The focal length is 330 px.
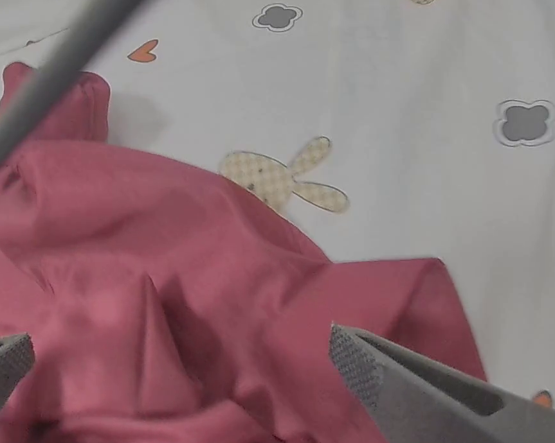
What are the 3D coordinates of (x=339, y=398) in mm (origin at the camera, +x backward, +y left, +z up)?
(-137, -28, -73)

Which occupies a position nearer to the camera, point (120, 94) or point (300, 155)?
point (300, 155)

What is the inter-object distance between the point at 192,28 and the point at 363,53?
17.1 centimetres

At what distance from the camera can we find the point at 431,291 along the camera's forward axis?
0.148 m

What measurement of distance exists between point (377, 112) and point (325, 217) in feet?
0.285

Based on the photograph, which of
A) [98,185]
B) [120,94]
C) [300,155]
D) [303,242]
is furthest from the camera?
[120,94]

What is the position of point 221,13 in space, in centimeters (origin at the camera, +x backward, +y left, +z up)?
(-30.0, 4.8, 21.3)

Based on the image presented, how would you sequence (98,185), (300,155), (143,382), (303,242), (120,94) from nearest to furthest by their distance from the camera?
(143,382) → (98,185) → (303,242) → (300,155) → (120,94)

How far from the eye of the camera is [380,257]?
0.189 metres

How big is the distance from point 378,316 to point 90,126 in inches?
7.93

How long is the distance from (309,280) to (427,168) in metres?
0.105

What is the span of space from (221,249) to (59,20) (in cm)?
42.9

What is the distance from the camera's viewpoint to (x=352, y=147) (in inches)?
8.61

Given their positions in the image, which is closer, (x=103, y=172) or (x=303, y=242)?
(x=103, y=172)

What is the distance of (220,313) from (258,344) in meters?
0.024

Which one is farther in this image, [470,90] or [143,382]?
[470,90]

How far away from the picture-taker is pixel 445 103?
22.4 centimetres

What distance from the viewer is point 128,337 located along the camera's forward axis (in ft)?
0.436

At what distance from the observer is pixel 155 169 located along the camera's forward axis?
0.160 meters

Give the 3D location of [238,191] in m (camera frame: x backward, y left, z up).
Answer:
(-0.167, 0.019, 0.015)

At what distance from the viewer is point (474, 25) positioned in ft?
0.826

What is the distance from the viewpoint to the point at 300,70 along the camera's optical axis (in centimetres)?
25.3

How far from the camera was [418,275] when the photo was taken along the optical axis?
0.475ft
